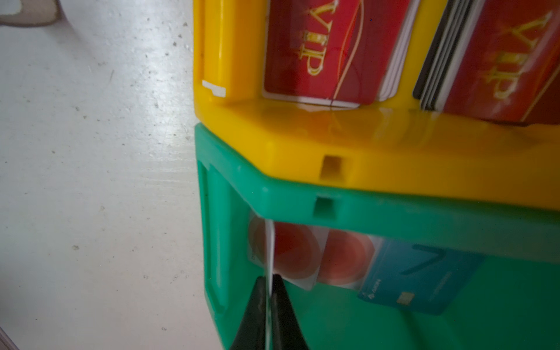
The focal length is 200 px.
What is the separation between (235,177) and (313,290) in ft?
0.405

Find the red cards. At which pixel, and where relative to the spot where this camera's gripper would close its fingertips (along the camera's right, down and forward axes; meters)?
(318, 51), offset (0.025, -0.106, 0.001)

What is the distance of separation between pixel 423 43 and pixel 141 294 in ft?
0.962

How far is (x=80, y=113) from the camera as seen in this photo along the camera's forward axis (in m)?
0.134

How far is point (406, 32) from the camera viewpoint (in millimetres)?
91

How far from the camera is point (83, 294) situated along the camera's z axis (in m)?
0.216

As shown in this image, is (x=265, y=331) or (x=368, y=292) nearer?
(x=265, y=331)

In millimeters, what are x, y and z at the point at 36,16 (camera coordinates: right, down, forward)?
(-133, -85, 111)

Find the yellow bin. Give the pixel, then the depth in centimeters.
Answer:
(302, 136), 4.8 centimeters

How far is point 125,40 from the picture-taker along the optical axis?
114 mm

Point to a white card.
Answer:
[270, 242]

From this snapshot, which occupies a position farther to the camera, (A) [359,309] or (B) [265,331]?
(A) [359,309]

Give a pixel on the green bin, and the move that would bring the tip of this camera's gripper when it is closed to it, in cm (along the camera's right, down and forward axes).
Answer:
(394, 208), offset (3.2, -4.3, -4.7)

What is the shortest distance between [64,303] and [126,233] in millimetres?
155

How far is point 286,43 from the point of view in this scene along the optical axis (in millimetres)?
96

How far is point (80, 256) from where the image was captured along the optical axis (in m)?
0.192

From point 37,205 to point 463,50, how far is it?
31.0cm

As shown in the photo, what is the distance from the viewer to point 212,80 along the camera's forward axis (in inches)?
3.08

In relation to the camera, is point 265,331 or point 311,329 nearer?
point 265,331

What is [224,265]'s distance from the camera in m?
0.112

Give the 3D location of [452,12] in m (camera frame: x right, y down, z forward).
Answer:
(0.078, -0.065, 0.084)
